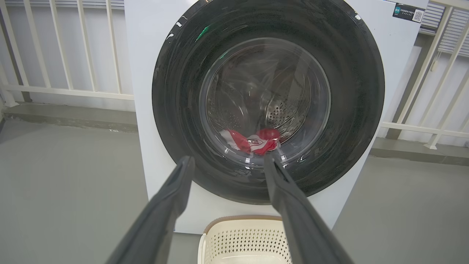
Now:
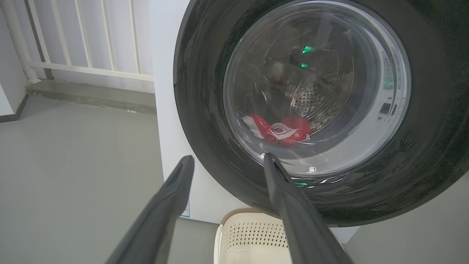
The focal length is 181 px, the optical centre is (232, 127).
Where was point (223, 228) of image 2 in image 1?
[206, 237]
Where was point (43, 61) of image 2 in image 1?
[21, 84]
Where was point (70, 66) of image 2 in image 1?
[49, 88]
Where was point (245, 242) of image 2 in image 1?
[230, 249]
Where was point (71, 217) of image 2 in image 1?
[54, 240]
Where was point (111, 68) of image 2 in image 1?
[92, 89]
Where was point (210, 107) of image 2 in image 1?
[188, 122]
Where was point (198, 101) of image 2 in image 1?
[176, 117]
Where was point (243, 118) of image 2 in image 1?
[220, 132]
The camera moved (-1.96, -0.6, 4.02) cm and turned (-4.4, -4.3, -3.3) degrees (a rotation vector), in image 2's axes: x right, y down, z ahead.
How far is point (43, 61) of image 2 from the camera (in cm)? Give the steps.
Same point in image 1: (21, 84)
Lens distortion: too large to triangulate
Estimated depth: about 101.0 cm
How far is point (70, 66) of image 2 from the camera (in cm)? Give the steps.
Same point in image 1: (49, 88)
Lens distortion: too large to triangulate
Estimated depth: about 99.2 cm
